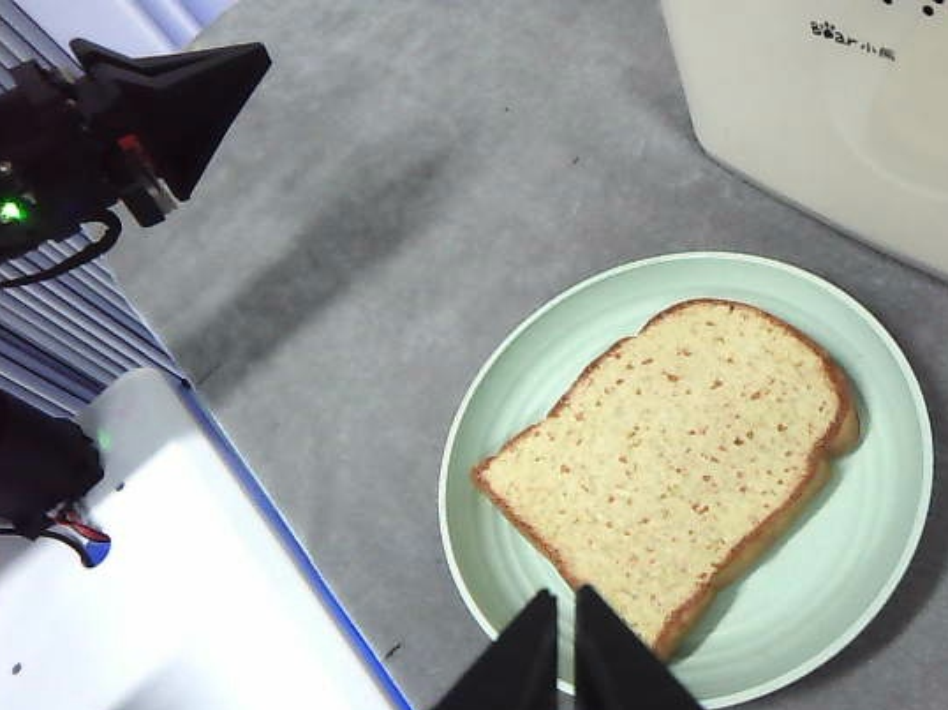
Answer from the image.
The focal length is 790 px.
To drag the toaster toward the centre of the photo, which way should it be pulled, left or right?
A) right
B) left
B
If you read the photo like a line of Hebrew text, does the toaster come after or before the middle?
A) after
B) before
B
